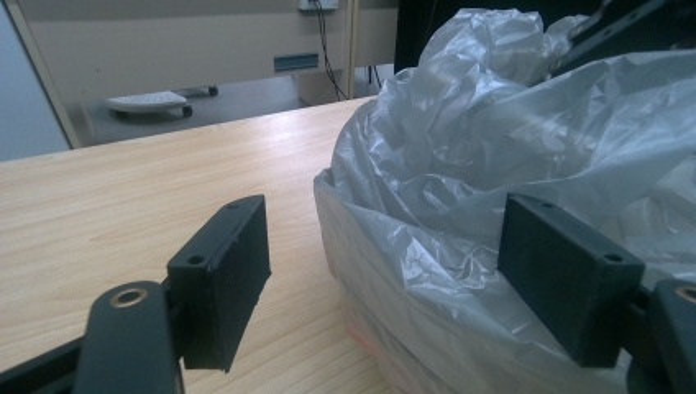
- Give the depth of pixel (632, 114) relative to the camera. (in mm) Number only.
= 98
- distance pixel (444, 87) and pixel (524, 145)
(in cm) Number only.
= 5.0
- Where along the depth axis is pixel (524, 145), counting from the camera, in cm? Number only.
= 11.8
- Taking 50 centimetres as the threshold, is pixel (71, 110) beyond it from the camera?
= Yes
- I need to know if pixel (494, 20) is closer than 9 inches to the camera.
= Yes
